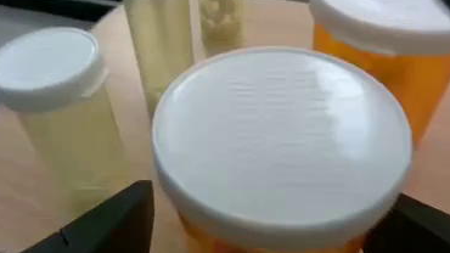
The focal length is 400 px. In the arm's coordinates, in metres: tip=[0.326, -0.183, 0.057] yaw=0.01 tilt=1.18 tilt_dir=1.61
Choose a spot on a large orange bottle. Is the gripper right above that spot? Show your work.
Large orange bottle: at (282, 150)
Where the gripper would land: (264, 202)
Error right in the picture ≈ 0.003 m
Error up in the picture ≈ -0.014 m, ignoring height (the point only appears above the landing spot because of the viewpoint)
Picture right, in the arm's axes = (cos(yaw), sin(yaw)) = (cos(0.01), sin(0.01)) = (1.000, 0.010)
Picture up, in the arm's axes = (-sin(yaw), cos(yaw)) = (-0.010, 1.000)
Move = error right × picture right + error up × picture up = 0.003 × (1.000, 0.010) + (-0.014) × (-0.010, 1.000) = (0.003, -0.014) m
Target = tip + move = (0.326, -0.183) + (0.003, -0.014) = (0.329, -0.197) m
Length of the move = √(0.003² + (-0.014)²) = 0.014 m
Lined up (within 0.02 m)? 0.014 < 0.02, so yes
